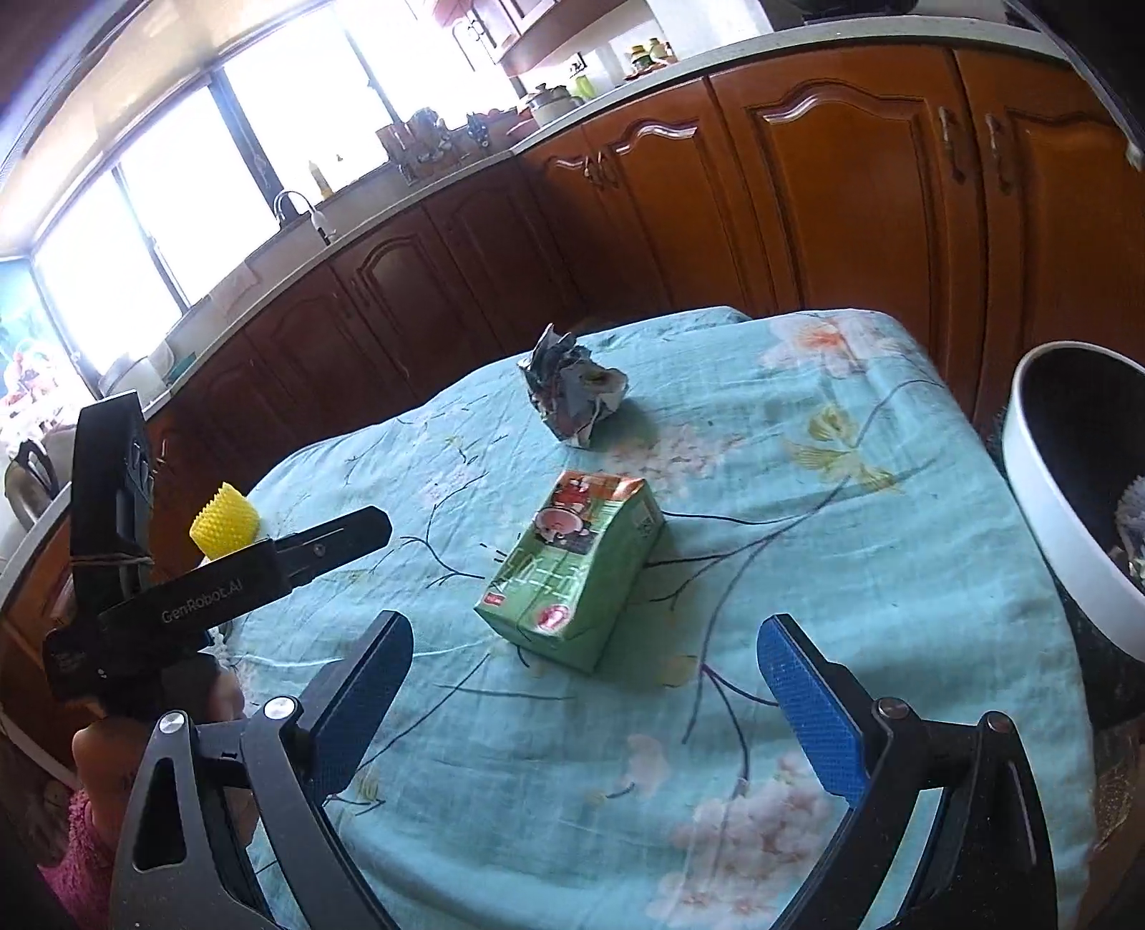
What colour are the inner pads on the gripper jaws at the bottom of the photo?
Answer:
Blue
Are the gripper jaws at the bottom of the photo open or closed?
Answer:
The jaws are open, with a wide gap between them.
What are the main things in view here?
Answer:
A small box, a crumpled wrapper, a yellow textured object, a cloth-covered table, a bin, kitchen cabinets and grippers are in view.
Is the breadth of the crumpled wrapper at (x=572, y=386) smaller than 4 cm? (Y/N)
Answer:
N.
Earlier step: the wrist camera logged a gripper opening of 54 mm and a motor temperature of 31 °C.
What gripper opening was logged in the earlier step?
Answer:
The logged gripper opening was 54 mm.
